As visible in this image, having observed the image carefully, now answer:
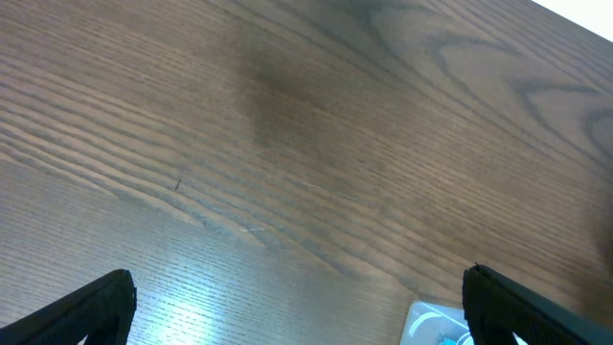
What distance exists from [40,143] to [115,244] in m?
0.106

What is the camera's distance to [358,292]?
30.2cm

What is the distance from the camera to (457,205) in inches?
12.78

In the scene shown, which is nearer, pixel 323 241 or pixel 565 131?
pixel 323 241

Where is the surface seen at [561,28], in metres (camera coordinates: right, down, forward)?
(0.294, -0.168, 0.359)

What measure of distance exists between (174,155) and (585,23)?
48.1 centimetres

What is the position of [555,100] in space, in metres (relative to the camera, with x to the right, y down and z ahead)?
(0.281, -0.083, 0.352)

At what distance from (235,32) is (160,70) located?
77 mm

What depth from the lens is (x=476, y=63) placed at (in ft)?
1.105

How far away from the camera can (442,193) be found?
1.058ft

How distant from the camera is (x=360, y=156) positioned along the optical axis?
0.309 m

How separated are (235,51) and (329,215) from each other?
0.179 metres

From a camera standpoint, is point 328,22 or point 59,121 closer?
point 59,121

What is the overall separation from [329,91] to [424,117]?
10.4 cm

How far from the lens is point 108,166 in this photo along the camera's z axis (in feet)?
0.880

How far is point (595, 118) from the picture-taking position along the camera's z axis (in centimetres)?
36.1

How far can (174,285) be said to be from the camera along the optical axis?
0.273 meters

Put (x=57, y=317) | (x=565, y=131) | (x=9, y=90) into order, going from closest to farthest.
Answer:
(x=57, y=317) < (x=9, y=90) < (x=565, y=131)

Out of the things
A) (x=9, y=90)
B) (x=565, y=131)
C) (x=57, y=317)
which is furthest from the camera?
(x=565, y=131)

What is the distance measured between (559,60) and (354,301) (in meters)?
0.358

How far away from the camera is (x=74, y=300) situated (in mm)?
68

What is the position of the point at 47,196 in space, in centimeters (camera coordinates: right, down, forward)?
(-22.1, 2.0, 25.9)

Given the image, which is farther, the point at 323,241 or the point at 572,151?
the point at 572,151
